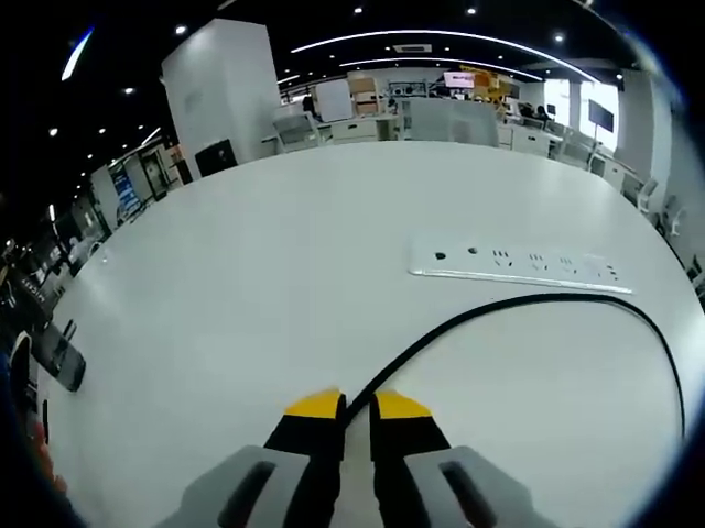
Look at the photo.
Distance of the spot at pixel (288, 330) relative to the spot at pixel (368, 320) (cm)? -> It comes to 6.2 centimeters.
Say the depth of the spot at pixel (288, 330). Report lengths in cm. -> The camera is 17.1 centimeters from the spot at pixel (288, 330).
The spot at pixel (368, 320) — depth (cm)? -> I'd say 16.8 centimeters.
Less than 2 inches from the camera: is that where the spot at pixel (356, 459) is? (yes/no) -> no
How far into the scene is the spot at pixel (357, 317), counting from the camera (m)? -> I'd say 0.172 meters.
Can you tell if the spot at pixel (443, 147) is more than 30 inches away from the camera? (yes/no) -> no
